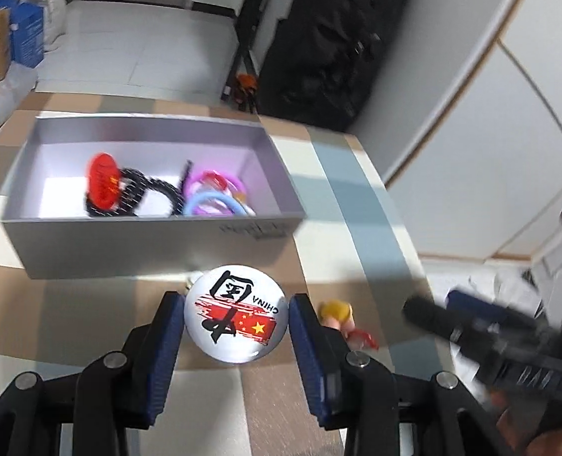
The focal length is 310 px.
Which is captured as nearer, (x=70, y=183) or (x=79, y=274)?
(x=79, y=274)

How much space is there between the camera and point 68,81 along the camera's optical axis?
0.878 m

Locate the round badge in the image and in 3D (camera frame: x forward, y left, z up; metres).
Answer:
(236, 316), at (0.115, 0.017, -0.035)

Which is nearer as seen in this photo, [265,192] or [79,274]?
[79,274]

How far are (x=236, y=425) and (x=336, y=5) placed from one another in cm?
54.2

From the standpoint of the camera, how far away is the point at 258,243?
0.652 ft

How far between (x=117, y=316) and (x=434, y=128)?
0.491m

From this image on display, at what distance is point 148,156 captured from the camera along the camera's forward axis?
220mm

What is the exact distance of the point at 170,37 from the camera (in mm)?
1398

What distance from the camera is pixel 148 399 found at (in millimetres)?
62

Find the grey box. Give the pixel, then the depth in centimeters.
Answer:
(116, 246), 15.1 centimeters

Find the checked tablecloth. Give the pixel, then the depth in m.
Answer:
(35, 335), 0.130 m

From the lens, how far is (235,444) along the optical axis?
5.70 inches

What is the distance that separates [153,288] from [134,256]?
3.1cm

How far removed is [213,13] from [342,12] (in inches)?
83.22

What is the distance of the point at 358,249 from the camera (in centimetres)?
28.3

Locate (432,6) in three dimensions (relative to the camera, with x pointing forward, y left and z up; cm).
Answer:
(36.8, -27.3, 36.3)

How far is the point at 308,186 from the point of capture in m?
0.312

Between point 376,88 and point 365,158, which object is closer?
point 365,158

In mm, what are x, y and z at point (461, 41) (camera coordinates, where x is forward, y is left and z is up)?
(334, -280, 268)
